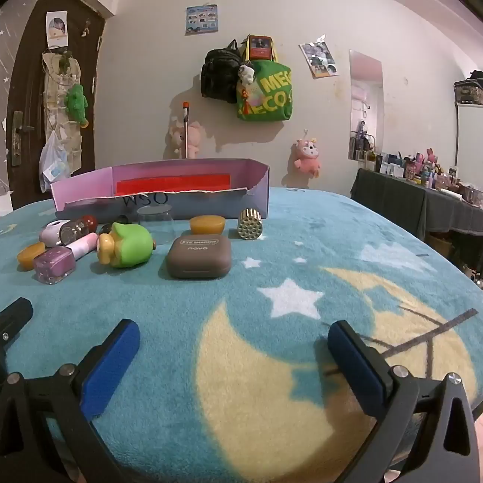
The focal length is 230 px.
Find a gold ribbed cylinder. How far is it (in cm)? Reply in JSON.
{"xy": [250, 220], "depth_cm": 22.0}
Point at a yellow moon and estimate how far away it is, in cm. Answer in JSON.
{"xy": [271, 436], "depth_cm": 6.4}
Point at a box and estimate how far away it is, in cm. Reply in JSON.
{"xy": [178, 173], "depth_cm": 45.1}
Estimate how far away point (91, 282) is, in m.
0.152
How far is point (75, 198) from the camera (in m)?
0.306
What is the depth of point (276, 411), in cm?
7.4
